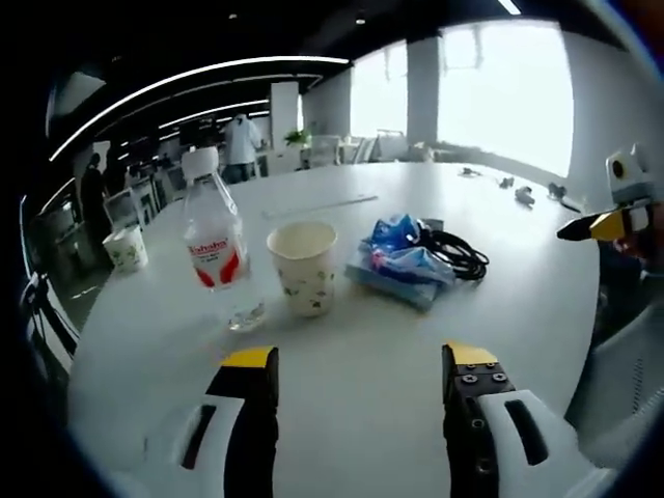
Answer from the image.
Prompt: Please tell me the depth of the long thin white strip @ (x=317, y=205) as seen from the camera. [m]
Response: Approximately 0.526 meters.

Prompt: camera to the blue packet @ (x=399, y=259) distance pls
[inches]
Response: About 9.6 inches from the camera.

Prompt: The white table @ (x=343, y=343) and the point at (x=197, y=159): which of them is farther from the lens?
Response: I think the white table @ (x=343, y=343).

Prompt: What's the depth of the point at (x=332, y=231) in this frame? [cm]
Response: Maybe 21.6 centimeters.

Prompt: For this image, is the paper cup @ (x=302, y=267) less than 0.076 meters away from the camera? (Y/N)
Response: N.

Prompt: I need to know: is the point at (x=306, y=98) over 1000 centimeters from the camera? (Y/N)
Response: N.

